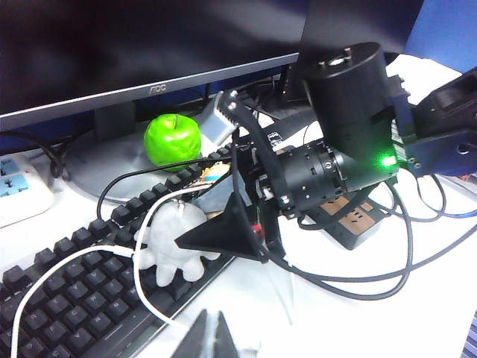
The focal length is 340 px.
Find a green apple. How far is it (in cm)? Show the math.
Location: (171, 134)
Edge pixels: (167, 114), (176, 161)
Apparent size = sqrt((176 - 167)**2 + (161 - 114)**2) = 48 px
Physical size ~ 7.1 cm
Distance = focal length * physical size / apparent size = 340 * 7.1 / 48 = 50.3 cm
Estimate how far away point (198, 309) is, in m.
0.353
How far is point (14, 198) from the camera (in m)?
0.388
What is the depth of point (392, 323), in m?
0.379
